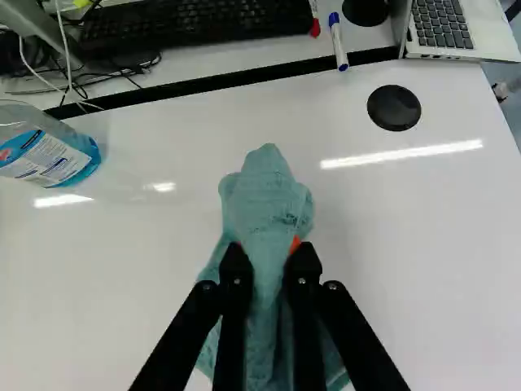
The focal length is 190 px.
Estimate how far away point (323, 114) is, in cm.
33.9
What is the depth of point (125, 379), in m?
0.271
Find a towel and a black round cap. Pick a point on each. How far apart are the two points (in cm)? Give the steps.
Towel: pixel (265, 200), depth ≈ 14.2 cm
Black round cap: pixel (394, 107), depth ≈ 33.3 cm
Offset across the image ≈ 27.3 cm
Depth offset = 33.3 - 14.2 = 19.1 cm
Total distance = sqrt(offset across the image^2 + depth offset^2) = sqrt(27.3^2 + 19.1^2) = 33.3 cm
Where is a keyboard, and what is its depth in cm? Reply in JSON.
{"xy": [194, 22], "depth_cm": 34.6}
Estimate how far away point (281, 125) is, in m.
0.338
